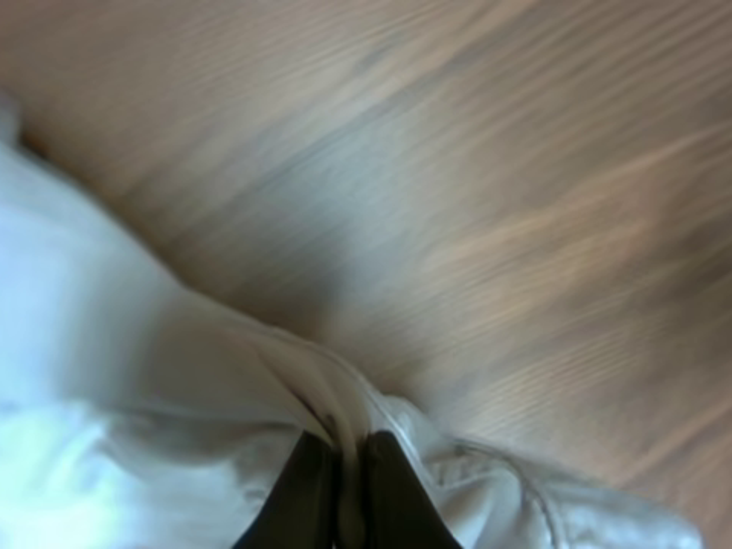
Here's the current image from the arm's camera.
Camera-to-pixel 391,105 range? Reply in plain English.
Approximately 0.28 m.
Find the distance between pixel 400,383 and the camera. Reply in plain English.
It's 0.29 m away.
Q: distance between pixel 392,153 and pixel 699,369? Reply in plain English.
roughly 0.24 m
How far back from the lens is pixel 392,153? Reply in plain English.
I'd say 0.28 m.
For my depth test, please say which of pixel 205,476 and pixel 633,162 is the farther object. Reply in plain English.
It would be pixel 633,162.
